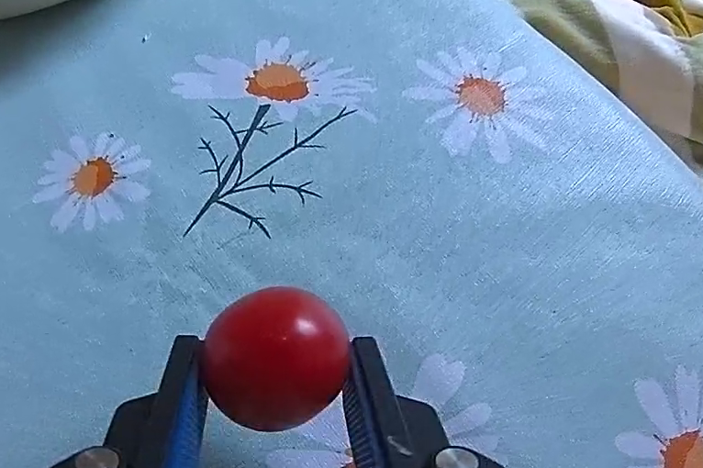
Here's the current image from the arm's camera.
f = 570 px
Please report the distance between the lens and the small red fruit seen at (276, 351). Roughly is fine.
10 cm.

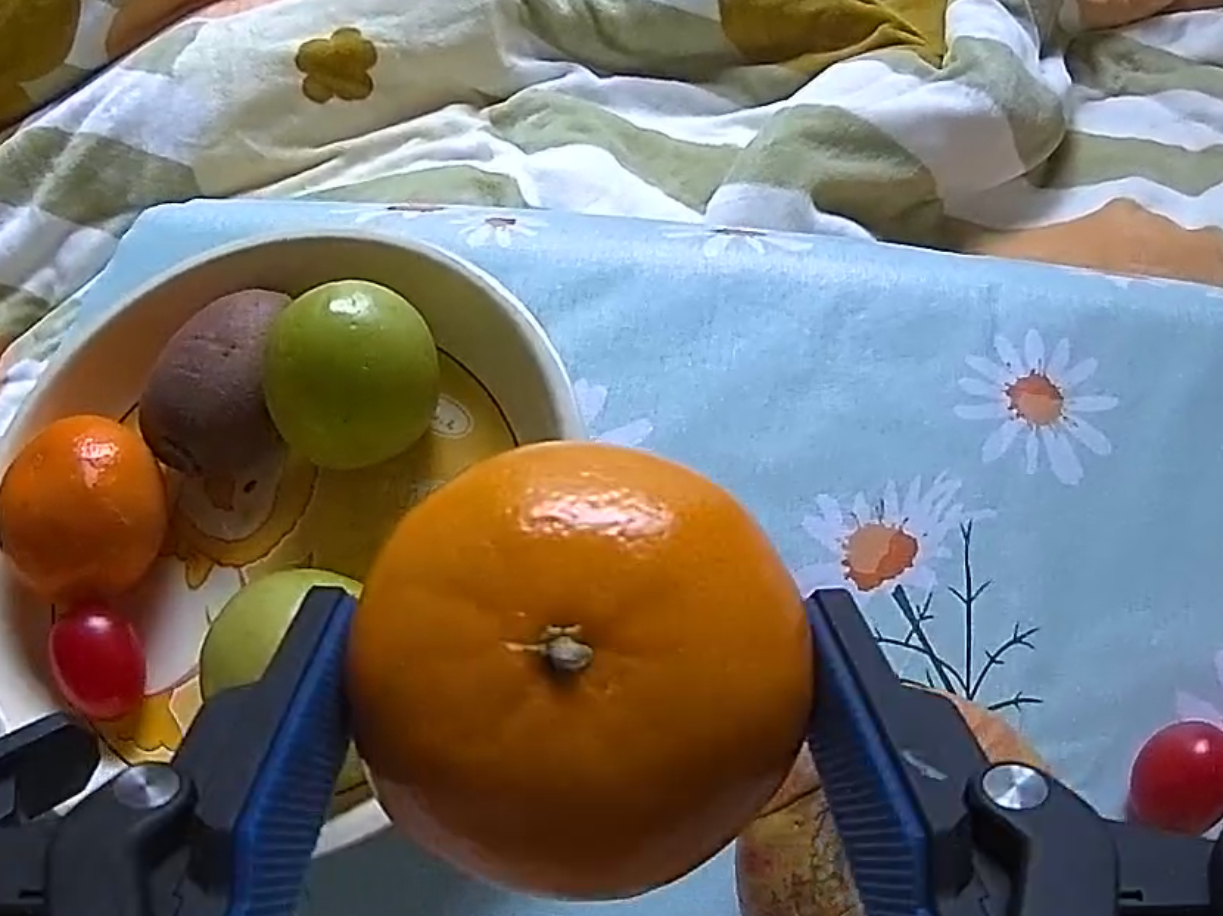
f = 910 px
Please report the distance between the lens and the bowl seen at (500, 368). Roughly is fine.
27 cm.

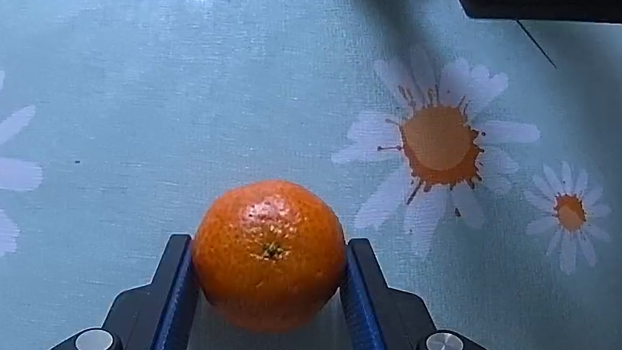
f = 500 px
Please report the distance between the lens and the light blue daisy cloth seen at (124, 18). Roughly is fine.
15 cm.

